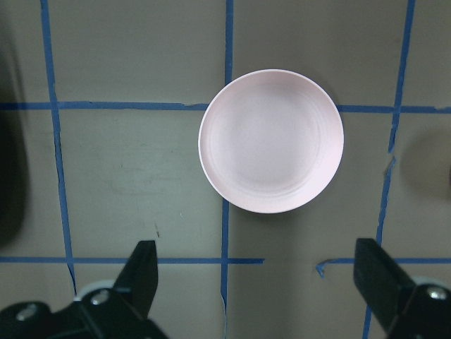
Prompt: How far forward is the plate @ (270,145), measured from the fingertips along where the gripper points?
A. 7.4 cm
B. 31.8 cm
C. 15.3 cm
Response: B.

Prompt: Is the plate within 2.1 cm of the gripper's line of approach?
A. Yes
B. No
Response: B.

